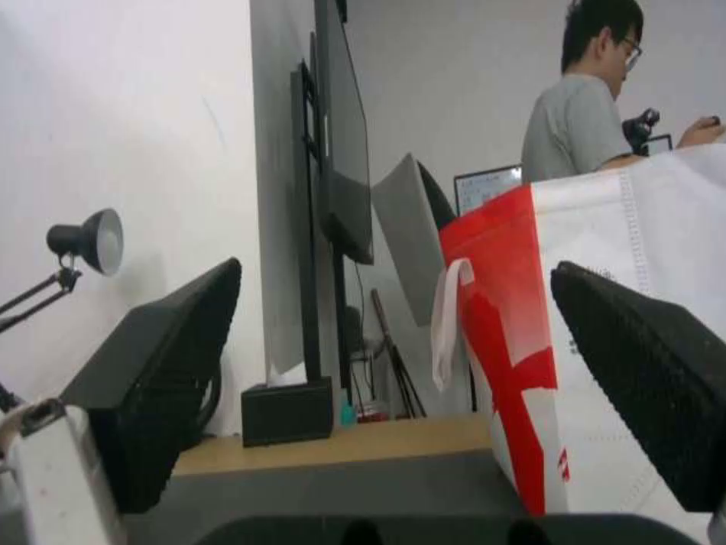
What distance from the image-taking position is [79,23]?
1.11 meters

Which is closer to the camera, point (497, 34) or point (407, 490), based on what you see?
point (407, 490)

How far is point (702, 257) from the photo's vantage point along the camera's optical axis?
275 mm

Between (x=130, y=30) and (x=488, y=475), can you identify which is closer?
(x=488, y=475)

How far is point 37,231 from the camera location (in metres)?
1.08

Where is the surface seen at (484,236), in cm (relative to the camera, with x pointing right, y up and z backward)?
(11.6, 2.5, -34.0)

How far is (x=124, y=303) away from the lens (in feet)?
3.38

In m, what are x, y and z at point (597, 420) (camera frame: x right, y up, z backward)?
(0.190, -0.089, -0.286)

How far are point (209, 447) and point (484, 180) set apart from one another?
7.793ft

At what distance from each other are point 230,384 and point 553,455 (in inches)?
33.88

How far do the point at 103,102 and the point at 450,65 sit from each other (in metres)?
2.65

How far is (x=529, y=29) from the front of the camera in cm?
293.3

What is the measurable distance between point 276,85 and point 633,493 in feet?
4.04

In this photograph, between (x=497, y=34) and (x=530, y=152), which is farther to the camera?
(x=497, y=34)

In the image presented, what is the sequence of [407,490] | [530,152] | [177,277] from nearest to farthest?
[407,490] < [177,277] < [530,152]

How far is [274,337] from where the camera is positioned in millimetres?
1065

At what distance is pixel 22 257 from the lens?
42.52 inches

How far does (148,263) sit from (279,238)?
37.3 cm

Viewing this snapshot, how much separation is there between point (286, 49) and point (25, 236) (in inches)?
37.37

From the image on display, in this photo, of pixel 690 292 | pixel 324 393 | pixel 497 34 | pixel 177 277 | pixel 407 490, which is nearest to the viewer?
pixel 690 292

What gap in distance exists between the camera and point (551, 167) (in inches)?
44.25

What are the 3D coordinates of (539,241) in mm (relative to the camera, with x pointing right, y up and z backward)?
(152, 19, -309)

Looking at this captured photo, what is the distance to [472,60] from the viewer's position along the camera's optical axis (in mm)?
3014
